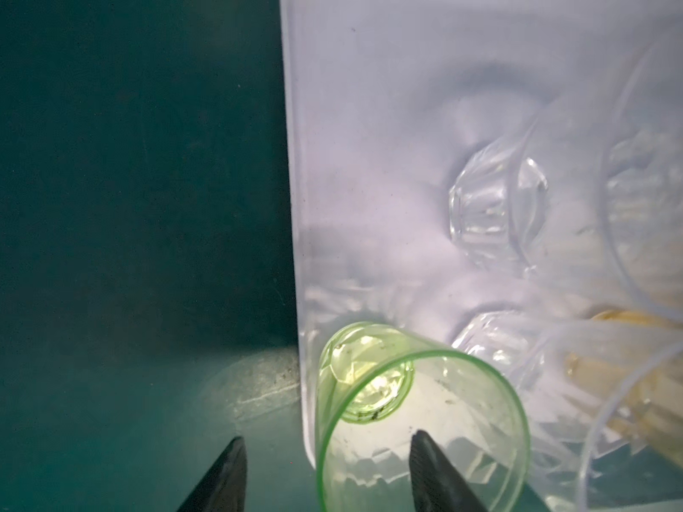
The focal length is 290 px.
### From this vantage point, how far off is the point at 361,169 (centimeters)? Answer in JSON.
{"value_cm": 15.7}

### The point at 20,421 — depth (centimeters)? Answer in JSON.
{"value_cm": 13.5}

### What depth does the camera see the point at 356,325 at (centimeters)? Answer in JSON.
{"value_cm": 16.3}

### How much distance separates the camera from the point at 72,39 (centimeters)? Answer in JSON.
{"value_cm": 13.1}

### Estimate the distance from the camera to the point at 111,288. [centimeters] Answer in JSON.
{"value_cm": 14.0}

